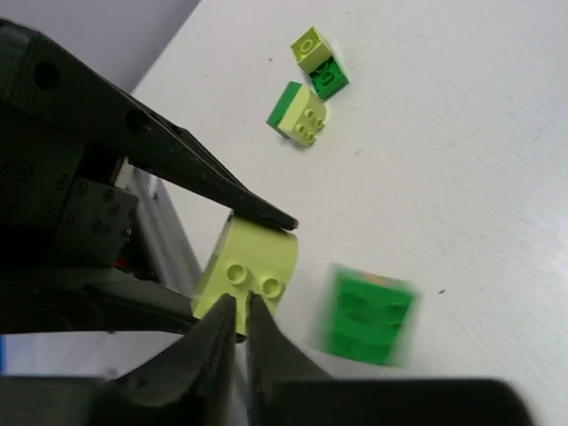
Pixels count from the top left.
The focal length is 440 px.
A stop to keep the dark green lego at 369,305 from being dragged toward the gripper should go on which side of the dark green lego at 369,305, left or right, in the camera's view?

left

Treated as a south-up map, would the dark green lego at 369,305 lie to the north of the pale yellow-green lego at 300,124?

yes

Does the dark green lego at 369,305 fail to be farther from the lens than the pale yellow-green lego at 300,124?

yes

